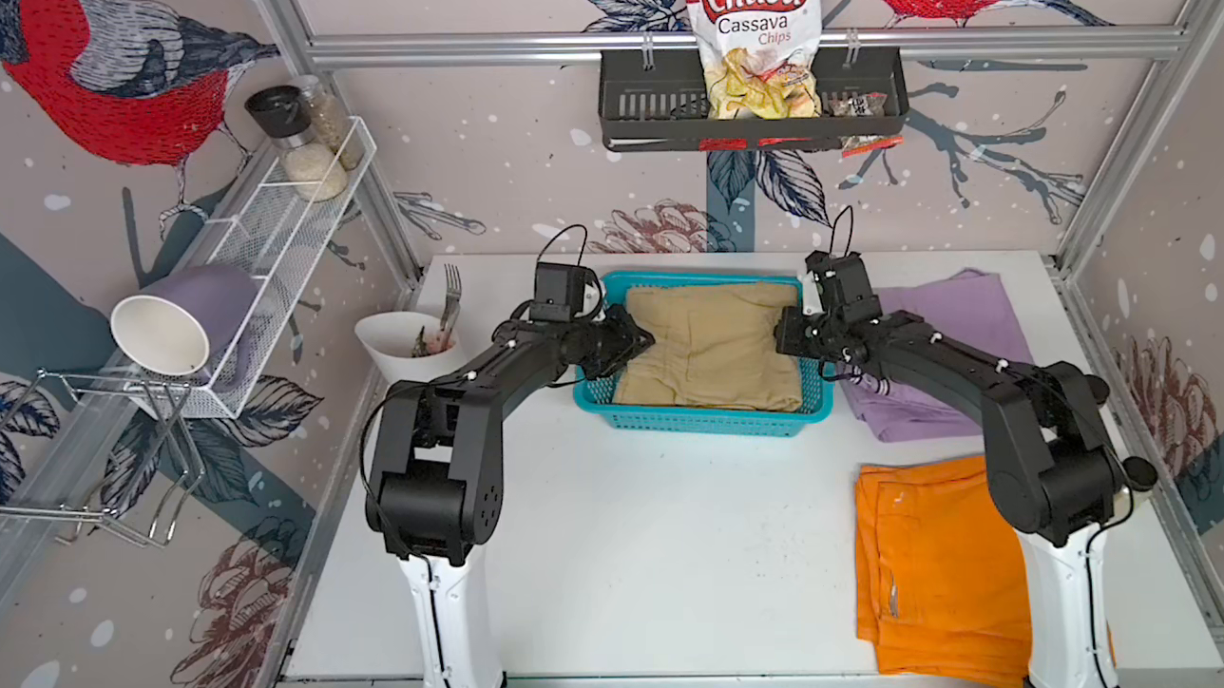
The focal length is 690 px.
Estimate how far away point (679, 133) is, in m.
0.92
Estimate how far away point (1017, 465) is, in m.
0.57
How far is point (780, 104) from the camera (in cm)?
88.0
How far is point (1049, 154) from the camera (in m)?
1.13
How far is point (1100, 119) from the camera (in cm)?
109.9
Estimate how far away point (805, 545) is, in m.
0.91
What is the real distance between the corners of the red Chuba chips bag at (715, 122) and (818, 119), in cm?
13.4
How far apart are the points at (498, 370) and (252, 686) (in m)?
0.58
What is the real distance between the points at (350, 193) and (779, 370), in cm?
61.0
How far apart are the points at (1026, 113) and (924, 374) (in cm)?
61.3
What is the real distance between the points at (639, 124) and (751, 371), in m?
0.38
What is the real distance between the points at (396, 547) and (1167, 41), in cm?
110.8
